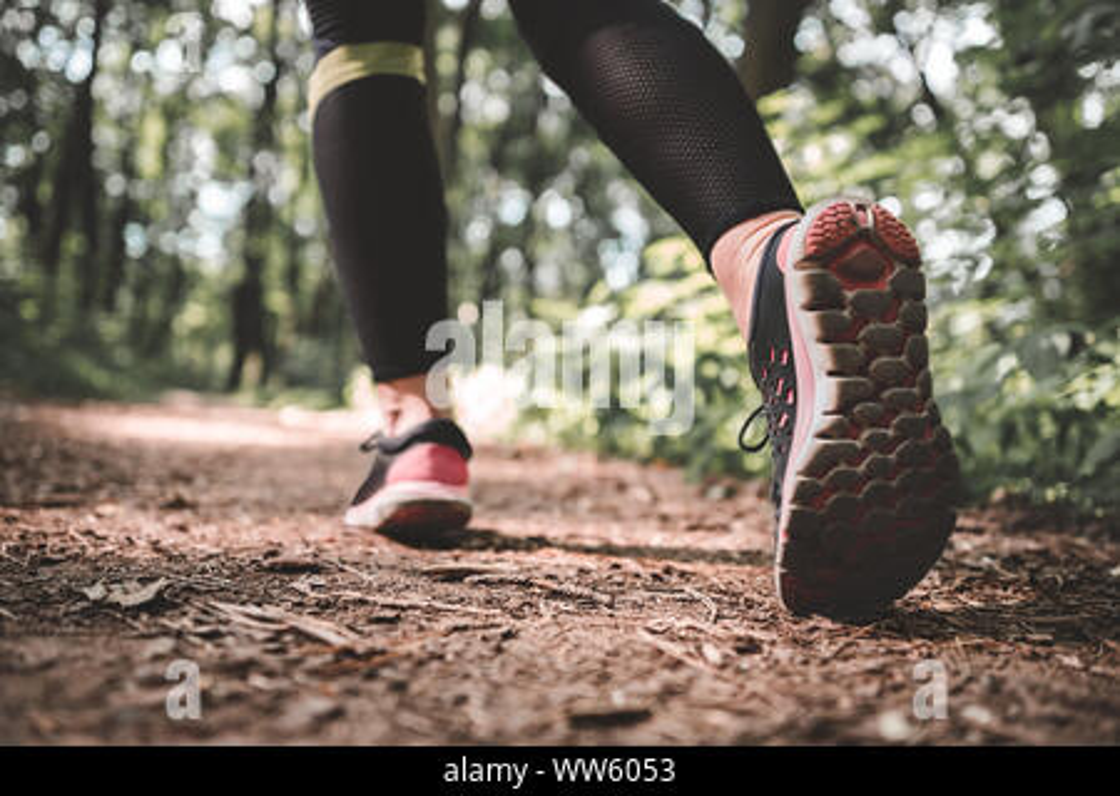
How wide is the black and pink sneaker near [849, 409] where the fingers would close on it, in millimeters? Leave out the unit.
112
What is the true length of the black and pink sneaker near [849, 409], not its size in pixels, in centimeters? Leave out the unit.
25.0
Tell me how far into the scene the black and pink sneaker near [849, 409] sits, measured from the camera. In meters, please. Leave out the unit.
0.625
